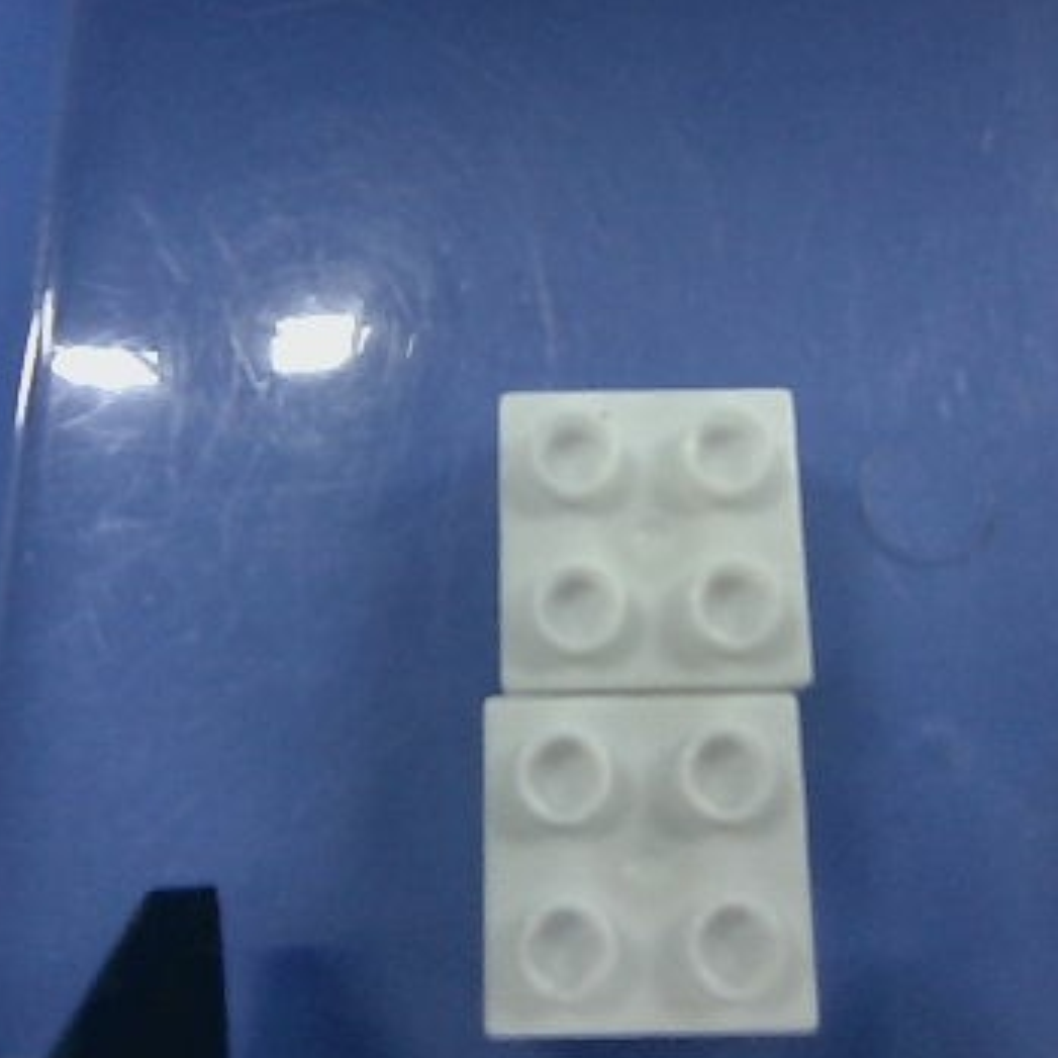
Q1. For this image, determine the depth of the white block @ (644, 813). (in mm) A rough figure will do.
A1. 137 millimetres

Q2. gripper aperture needed for the white block @ (644, 813), in mm? A rough figure will do.
A2. 31 millimetres

Q3. Depth reading at the blue tray @ (268, 86), in mm? A rough figure will do.
A3. 184 millimetres

